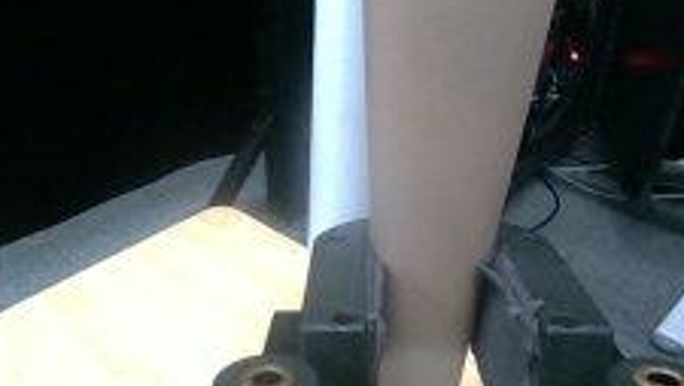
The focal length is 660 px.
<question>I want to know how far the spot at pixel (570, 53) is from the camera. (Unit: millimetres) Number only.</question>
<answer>2020</answer>
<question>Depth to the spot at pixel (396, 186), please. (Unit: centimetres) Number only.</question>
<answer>8.4</answer>
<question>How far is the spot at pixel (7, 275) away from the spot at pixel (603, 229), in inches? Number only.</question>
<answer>60.1</answer>
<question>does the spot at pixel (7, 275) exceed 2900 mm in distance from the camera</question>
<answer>No.</answer>
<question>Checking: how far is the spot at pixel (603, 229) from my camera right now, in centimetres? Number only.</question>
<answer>183.0</answer>
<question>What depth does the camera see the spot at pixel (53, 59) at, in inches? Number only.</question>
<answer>57.4</answer>
